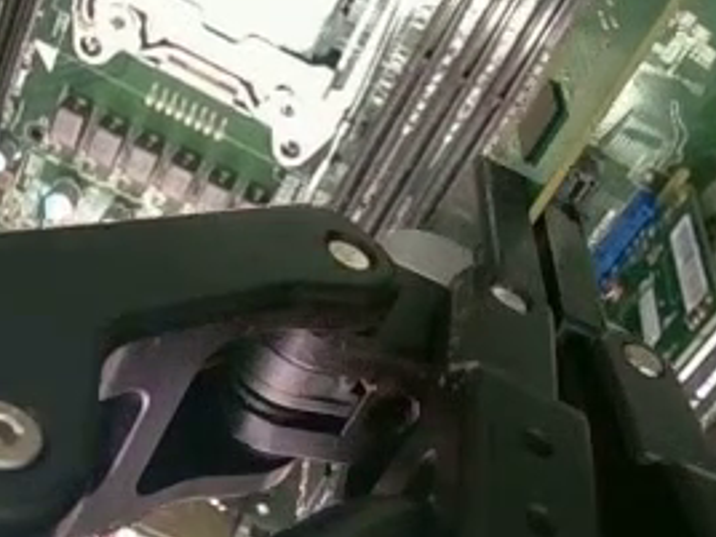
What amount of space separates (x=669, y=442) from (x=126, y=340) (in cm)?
5.8

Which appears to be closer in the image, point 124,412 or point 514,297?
point 124,412

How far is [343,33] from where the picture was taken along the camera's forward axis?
25.6cm

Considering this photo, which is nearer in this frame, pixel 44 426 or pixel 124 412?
pixel 44 426

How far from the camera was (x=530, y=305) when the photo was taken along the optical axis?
12.9cm

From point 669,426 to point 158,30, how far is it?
18.8cm

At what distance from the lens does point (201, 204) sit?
286mm

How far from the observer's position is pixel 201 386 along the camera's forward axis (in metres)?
0.110

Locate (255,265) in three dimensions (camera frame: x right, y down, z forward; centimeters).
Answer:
(-1.0, 0.0, 10.6)

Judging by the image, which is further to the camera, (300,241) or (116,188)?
(116,188)

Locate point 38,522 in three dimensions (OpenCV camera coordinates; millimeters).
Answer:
(-20, 16, 69)

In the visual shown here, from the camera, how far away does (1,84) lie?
27.9cm

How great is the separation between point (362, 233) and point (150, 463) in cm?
3.8

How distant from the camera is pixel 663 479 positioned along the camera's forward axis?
99mm

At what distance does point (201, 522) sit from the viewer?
0.319 m

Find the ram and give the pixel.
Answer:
(653, 4)

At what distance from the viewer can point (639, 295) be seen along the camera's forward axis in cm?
24.4
